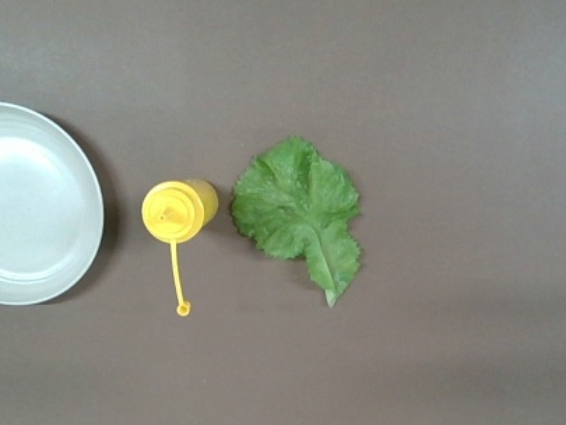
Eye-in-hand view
Next: the leaf at (295, 200) or the yellow squeeze bottle at (178, 207), which is closer to the camera? yellow squeeze bottle
How wide is the leaf at (295, 200) from the gripper's point of view? Report lengths in m. Just the number. 0.14
